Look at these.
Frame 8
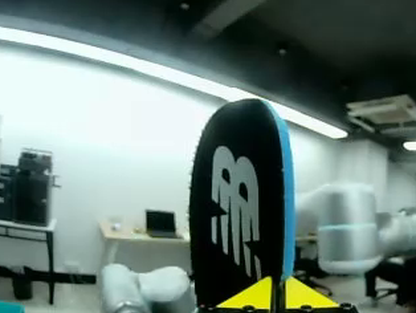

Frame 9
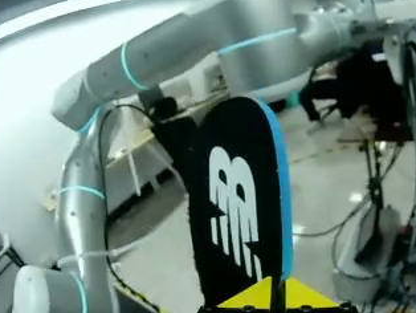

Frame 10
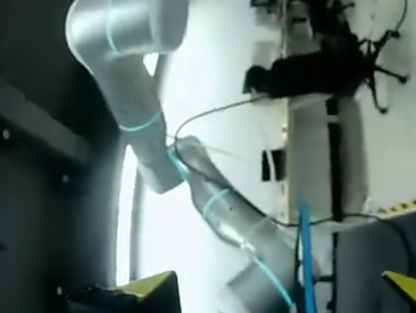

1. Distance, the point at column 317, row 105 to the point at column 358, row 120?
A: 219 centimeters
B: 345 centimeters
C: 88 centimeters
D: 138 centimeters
C: 88 centimeters
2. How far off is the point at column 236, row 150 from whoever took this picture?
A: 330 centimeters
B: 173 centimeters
A: 330 centimeters
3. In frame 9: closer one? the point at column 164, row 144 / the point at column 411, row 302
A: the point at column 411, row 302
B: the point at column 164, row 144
A: the point at column 411, row 302
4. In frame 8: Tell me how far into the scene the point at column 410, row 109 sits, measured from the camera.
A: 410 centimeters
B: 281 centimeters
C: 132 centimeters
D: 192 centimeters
B: 281 centimeters
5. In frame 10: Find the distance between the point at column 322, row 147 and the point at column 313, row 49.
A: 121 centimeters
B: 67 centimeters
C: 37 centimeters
A: 121 centimeters
